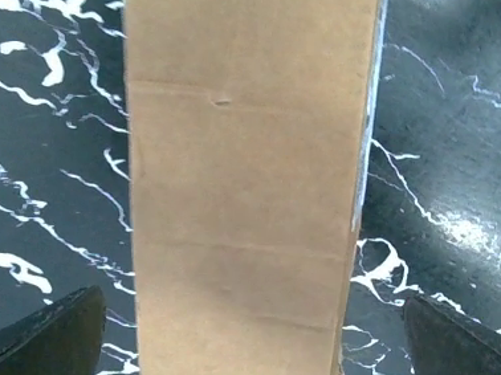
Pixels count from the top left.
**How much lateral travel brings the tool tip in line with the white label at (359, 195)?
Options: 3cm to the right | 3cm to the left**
3cm to the right

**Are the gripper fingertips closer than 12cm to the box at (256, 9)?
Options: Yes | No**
Yes

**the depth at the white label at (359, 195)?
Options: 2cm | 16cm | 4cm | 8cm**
16cm

